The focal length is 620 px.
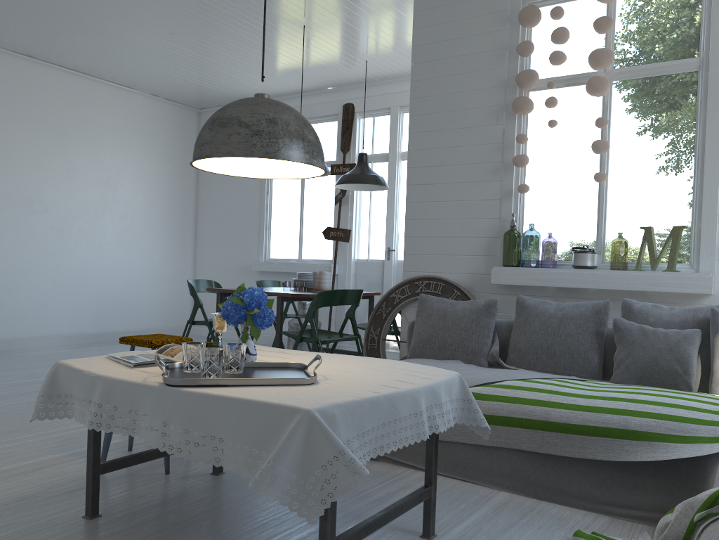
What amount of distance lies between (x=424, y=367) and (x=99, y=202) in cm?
718

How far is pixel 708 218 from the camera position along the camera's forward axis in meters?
4.10

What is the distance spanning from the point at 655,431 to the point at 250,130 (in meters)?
2.34

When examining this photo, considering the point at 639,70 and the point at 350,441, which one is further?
the point at 639,70

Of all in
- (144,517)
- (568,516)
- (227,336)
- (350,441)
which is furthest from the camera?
(227,336)

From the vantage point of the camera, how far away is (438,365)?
13.5 feet

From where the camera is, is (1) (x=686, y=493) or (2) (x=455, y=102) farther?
(2) (x=455, y=102)

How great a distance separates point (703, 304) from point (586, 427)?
1606mm

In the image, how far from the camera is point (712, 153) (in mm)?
4092

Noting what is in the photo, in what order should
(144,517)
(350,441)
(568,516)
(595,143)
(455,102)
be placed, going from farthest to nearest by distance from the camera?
(455,102), (595,143), (568,516), (144,517), (350,441)

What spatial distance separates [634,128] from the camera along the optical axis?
174 inches

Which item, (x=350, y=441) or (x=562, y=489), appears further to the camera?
(x=562, y=489)

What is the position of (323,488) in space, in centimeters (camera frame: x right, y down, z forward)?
(-12, 67, 203)

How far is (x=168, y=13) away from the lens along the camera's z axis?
20.6 ft

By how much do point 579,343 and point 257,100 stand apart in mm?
2575

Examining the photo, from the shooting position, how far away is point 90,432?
9.12 ft

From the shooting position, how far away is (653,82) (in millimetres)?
4362

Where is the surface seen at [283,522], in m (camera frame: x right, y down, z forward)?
(-0.35, 1.09, 2.83)

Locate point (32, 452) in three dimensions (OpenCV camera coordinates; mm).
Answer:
(-1945, 1017, 3704)

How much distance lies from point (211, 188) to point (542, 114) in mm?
6448

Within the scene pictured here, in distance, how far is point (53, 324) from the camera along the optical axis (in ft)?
27.0

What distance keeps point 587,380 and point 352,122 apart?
5.55 m

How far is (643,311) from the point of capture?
3.88 meters
